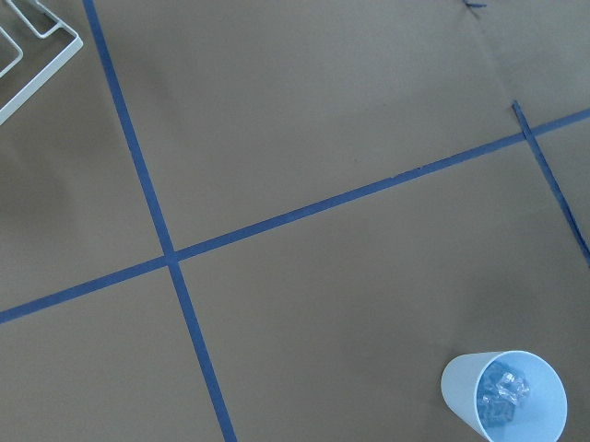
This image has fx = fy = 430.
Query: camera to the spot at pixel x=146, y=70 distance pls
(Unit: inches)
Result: around 17.1 inches
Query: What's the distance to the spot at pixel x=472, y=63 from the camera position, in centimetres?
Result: around 47.9 centimetres
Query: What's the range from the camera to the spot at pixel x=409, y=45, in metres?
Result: around 0.474 metres
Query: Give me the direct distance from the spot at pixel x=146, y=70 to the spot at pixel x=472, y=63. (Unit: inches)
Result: around 13.9 inches
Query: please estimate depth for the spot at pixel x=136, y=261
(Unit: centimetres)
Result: around 39.7 centimetres
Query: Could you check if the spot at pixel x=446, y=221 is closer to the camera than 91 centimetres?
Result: yes
